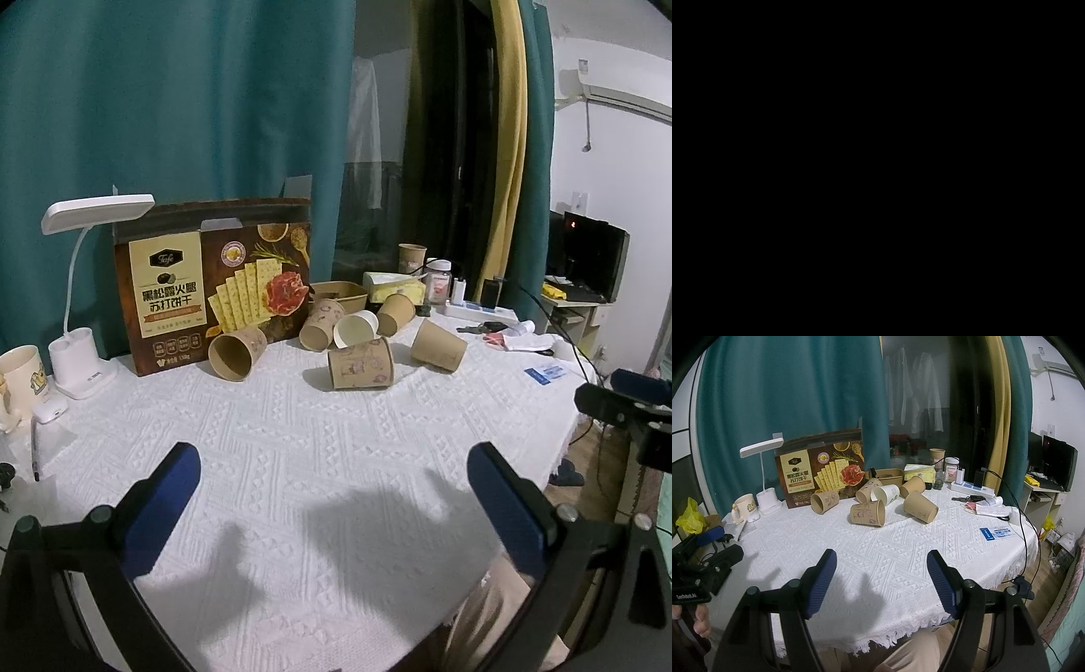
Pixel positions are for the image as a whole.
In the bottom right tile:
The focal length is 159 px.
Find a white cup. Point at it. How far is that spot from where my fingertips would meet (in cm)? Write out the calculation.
Where the fingertips would meet: pixel (881, 553), depth ≈ 12.9 cm
White cup: pixel (885, 493), depth ≈ 49.1 cm
Ahead = object depth - fingertip depth = 49.1 - 12.9 = 36.2 cm
Right of the fingertips ≈ 1.4 cm
Down from the fingertips ≈ -8.4 cm
Distance = √(ahead² + right² + down²) = √(36.2² + 1.4² + (-8.4)²) = 37.2 cm
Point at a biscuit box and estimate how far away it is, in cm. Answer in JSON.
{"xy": [821, 475], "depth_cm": 53.6}
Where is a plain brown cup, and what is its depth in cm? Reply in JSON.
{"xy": [921, 507], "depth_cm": 41.5}
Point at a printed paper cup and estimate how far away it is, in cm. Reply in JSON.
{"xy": [868, 513], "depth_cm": 40.7}
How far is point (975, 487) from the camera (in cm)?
55.9
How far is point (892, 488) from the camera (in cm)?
52.9
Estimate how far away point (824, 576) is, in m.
0.09
